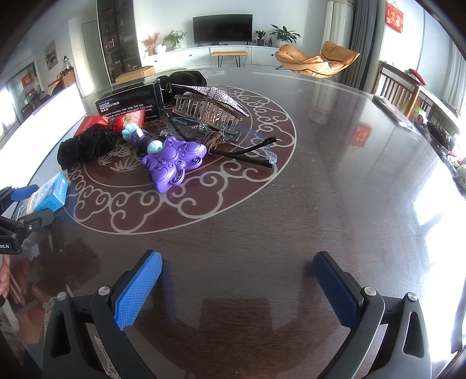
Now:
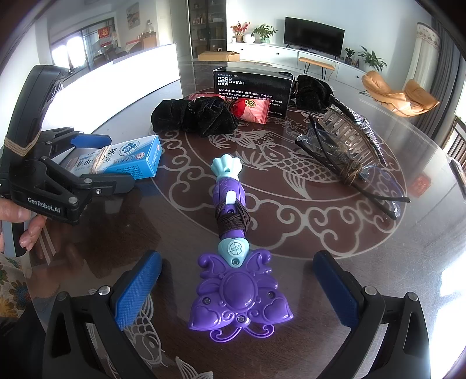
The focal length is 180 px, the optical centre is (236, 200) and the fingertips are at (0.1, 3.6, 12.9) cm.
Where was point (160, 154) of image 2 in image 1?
[67, 186]
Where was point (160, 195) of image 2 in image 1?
[69, 217]
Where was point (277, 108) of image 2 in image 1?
[150, 112]
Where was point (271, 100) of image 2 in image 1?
[144, 107]
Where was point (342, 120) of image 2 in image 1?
[191, 99]
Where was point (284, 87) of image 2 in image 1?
[149, 92]
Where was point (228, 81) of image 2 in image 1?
[107, 106]
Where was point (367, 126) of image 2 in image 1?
[215, 93]
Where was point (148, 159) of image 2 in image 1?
[55, 192]
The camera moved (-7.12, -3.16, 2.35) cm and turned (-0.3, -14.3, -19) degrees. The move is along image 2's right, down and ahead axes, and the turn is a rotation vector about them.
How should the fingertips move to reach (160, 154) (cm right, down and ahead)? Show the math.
Match in image 1: (67, 186)
Lens distortion: too large to triangulate
Depth ≈ 16.2 cm
Right of the camera ≈ -7.5 cm
Down from the camera ≈ -4.6 cm
From the fingertips = (right, down, depth) − fingertips = (-7.5, -4.6, 16.2) − (0.1, 3.6, 12.9) = (-7.6, -8.2, 3.3) cm
Would closing now pinch that exact spot? no
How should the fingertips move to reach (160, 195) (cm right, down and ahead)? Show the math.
Match in image 1: (69, 217)
Lens distortion: too large to triangulate
Depth ≈ 14.0 cm
Right of the camera ≈ -6.4 cm
Down from the camera ≈ -0.5 cm
From the fingertips = (right, down, depth) − fingertips = (-6.4, -0.5, 14.0) − (0.1, 3.6, 12.9) = (-6.5, -4.1, 1.1) cm
Would closing now pinch that exact spot? no
